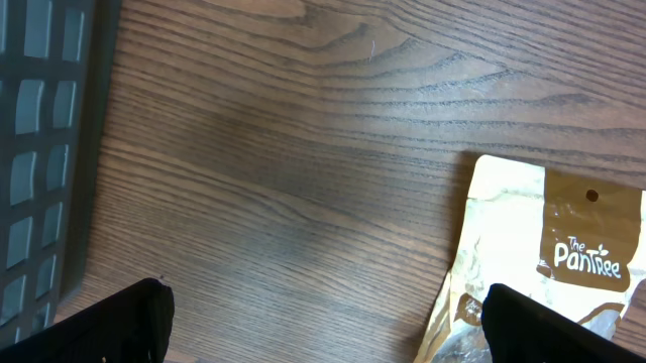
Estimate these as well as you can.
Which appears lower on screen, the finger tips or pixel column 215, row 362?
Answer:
Pixel column 215, row 362.
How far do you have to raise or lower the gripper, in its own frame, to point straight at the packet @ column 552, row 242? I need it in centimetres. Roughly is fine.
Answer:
Down 5 cm.
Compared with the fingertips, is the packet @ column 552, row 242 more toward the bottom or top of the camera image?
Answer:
Top.
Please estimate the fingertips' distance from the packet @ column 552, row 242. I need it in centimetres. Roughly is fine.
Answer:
About 17 cm.
